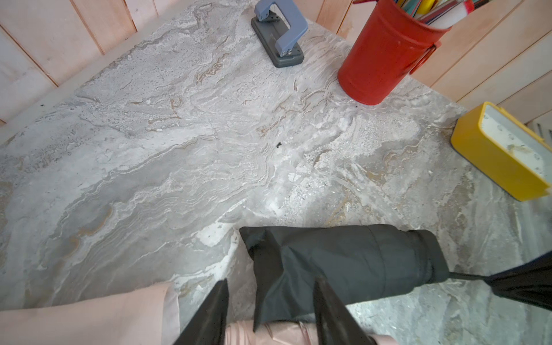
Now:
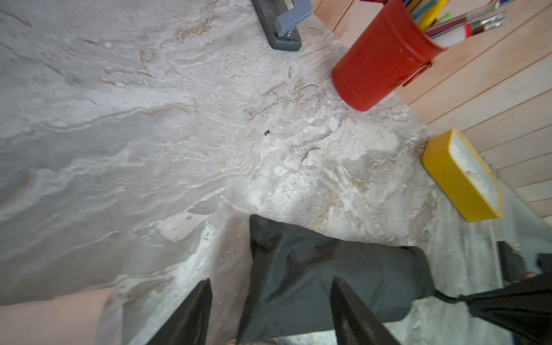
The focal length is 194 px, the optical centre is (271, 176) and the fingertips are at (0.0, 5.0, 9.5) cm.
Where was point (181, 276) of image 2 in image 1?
[218, 273]
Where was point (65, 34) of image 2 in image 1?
[120, 101]
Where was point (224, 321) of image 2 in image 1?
[252, 309]
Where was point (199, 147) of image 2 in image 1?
[222, 168]
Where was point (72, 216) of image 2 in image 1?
[138, 233]
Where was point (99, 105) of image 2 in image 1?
[147, 149]
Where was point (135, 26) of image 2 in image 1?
[165, 81]
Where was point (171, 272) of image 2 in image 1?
[210, 271]
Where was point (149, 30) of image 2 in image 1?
[175, 81]
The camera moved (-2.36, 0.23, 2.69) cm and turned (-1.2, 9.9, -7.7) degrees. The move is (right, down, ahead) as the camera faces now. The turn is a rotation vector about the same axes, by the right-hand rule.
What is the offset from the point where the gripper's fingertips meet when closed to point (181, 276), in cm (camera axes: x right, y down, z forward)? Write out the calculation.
Match in image 1: (218, 273)
Lens distortion: small, but non-square pixels can throw off triangulation
Estimated depth ≈ 14.6 cm
Right of the camera ≈ -6.8 cm
Down from the camera ≈ 7.0 cm
Offset = (right, down, depth) - fingertips = (-6.8, 7.0, 14.6) - (0.0, 5.0, 9.5) = (-6.8, 2.0, 5.1) cm
Between the fingers? no
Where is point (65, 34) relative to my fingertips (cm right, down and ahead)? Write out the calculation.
Match in image 1: (120, 101)
Lens distortion: small
With the camera's turn undone = (120, 101) rotated by (1.2, -9.9, 7.7) degrees = (70, 57)
Shift in y = 57 - 34 = 23 px
Pixels from centre = 57 - 176 = -119 px
Depth = (focal length × move down - pixels from centre × move ahead) / shift = (194 × 0.23 - (-119) × 2.69) / 23 = (44.62 - (-320.11)) / 23 = 364.73 / 23 = 15.9 cm
Right of the camera ≈ -16.9 cm
Down from the camera ≈ -11.0 cm
Offset = (right, down, depth) - fingertips = (-16.9, -11.0, 15.9) - (0.0, 5.0, 9.5) = (-16.9, -16.0, 6.4) cm
Between the fingers? no
